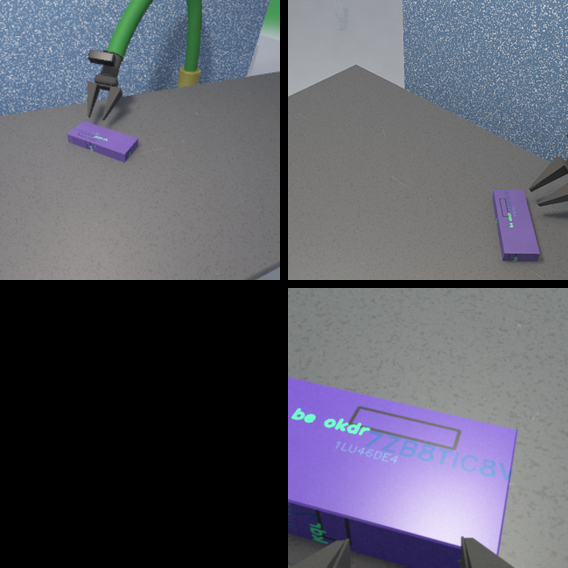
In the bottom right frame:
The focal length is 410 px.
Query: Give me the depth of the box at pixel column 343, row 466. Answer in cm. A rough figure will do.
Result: roughly 18 cm
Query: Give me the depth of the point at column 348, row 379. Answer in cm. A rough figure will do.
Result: roughly 26 cm
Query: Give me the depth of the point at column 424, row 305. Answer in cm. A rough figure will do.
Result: roughly 34 cm
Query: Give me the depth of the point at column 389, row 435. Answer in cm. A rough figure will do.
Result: roughly 19 cm
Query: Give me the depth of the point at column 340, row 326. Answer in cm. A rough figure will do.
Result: roughly 31 cm
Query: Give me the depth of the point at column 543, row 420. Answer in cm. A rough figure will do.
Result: roughly 25 cm
